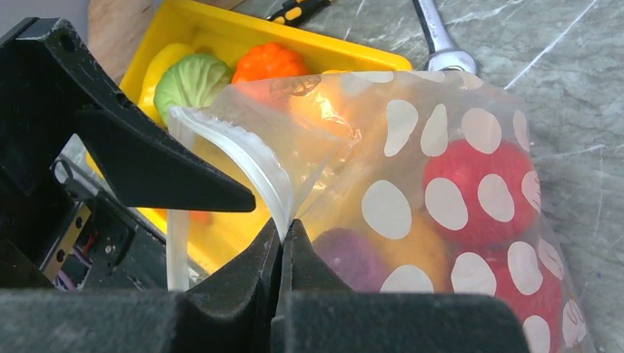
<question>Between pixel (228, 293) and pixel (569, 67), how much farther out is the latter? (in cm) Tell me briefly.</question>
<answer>24.1 cm farther.</answer>
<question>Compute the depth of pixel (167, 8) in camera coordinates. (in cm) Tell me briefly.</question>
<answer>Looks like 50.3 cm.</answer>
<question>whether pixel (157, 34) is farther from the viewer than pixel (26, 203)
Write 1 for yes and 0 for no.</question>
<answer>1</answer>
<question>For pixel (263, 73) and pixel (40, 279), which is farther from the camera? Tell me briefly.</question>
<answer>Pixel (263, 73) is the more distant one.</answer>
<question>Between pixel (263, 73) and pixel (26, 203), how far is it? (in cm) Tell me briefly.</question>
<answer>It's about 25.8 cm.</answer>
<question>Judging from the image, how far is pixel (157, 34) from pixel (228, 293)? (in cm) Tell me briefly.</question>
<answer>The distance is about 51.6 cm.</answer>
